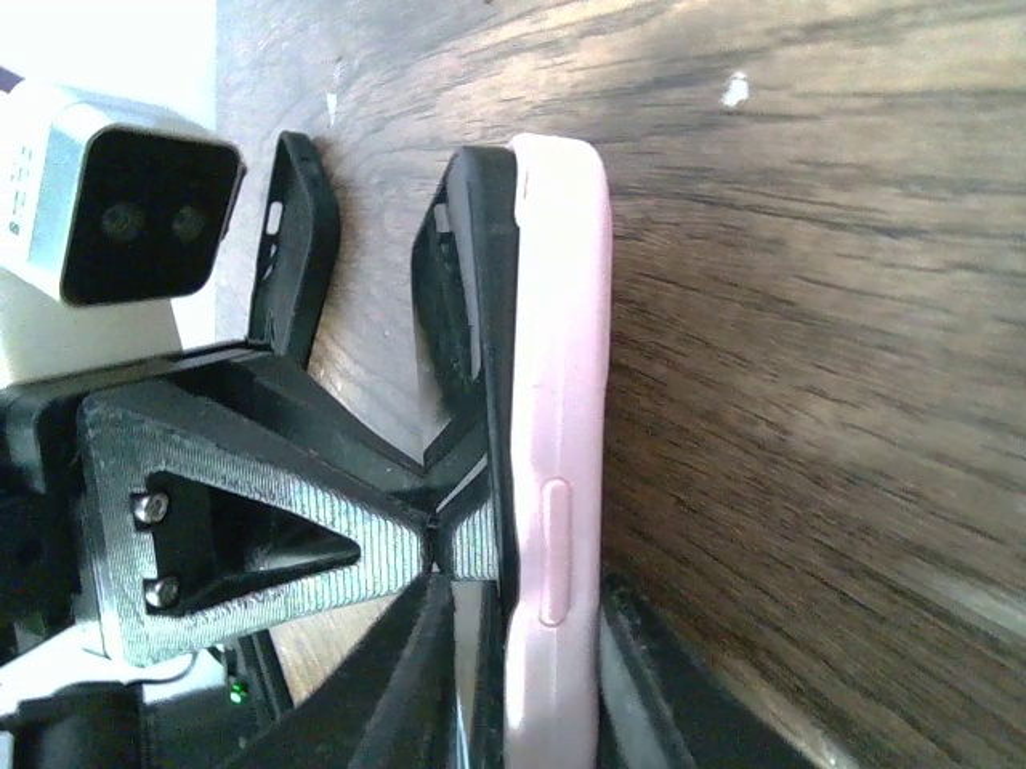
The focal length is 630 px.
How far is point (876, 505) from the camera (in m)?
0.077
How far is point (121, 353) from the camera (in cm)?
16.4
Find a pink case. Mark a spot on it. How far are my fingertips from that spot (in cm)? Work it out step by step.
Where the fingertips would meet: at (520, 610), depth ≈ 9.5 cm
Pink case: at (561, 364), depth ≈ 7.5 cm
Forward = object depth - fingertip depth = 7.5 - 9.5 = -2.0 cm
Right of the fingertips ≈ 0.5 cm
Down from the fingertips ≈ -3.7 cm
Distance = √(forward² + right² + down²) = √((-2.0)² + 0.5² + (-3.7)²) = 4.2 cm
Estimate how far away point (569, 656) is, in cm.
7.6
